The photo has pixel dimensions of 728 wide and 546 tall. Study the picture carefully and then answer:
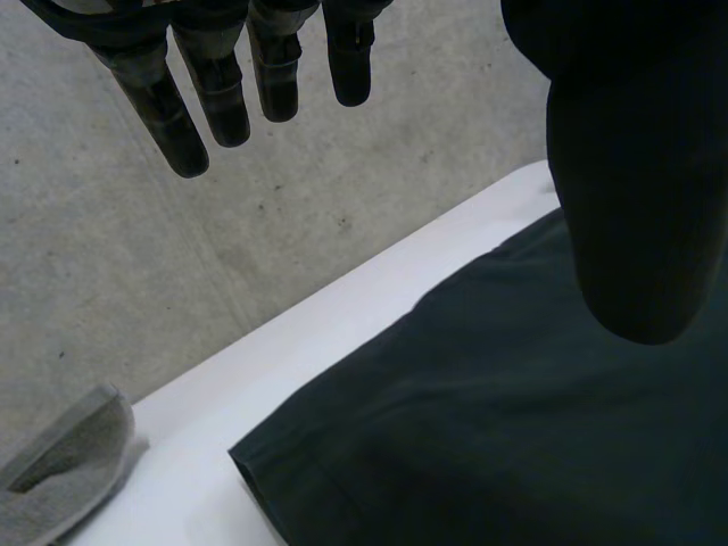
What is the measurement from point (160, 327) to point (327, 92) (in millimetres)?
425

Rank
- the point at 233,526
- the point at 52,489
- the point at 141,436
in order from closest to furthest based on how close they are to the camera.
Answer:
the point at 233,526 < the point at 52,489 < the point at 141,436

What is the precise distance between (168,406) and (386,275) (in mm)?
315

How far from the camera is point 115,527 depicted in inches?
12.86

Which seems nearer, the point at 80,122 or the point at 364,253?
the point at 80,122

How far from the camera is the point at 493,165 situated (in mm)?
884

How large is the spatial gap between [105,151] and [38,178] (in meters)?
0.078

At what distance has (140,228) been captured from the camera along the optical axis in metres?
0.572

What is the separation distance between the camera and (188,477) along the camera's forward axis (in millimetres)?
349

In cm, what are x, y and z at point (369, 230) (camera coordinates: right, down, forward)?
(0.7, -7.8, 74.7)

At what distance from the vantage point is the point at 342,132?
713 mm

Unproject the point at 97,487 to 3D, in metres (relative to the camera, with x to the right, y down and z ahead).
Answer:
(-0.216, 0.170, 0.357)

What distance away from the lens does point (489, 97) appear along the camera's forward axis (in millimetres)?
871

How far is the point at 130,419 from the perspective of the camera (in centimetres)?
40.6

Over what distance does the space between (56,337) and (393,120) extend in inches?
23.03

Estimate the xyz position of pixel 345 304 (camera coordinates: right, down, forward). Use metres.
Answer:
(-0.026, 0.036, 0.583)

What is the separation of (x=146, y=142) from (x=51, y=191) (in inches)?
4.87

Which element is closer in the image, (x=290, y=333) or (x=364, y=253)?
(x=290, y=333)

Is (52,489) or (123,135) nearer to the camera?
(52,489)

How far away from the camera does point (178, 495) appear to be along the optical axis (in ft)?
1.089

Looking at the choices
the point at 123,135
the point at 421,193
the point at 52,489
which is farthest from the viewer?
the point at 421,193

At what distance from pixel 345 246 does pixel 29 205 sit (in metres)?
0.416

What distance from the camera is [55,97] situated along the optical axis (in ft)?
1.700
